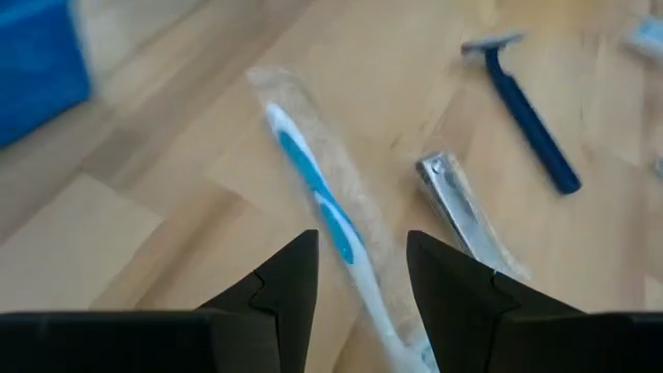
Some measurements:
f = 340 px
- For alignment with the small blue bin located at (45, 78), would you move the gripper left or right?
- left
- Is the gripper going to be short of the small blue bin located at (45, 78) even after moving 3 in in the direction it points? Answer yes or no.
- no
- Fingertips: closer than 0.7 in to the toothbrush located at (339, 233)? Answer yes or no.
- no
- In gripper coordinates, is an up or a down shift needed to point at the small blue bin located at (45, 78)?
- up
